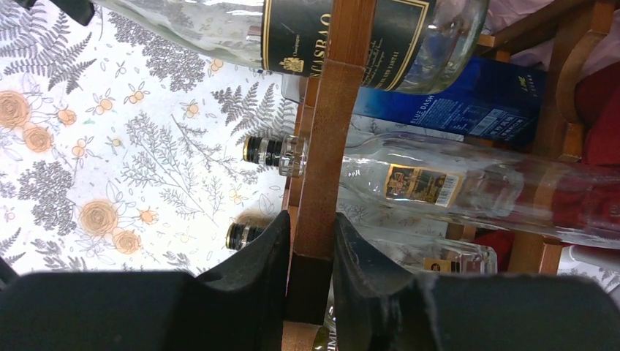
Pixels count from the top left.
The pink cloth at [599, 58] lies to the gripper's right.
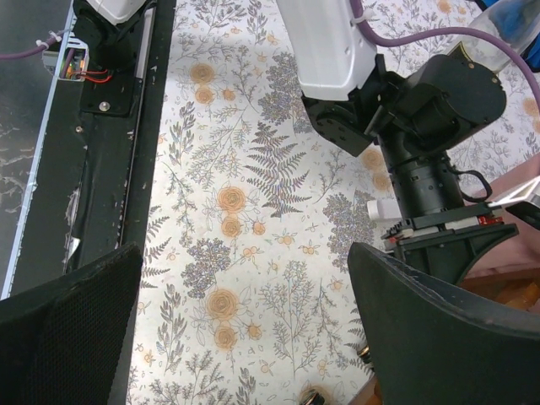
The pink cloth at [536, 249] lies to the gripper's right.
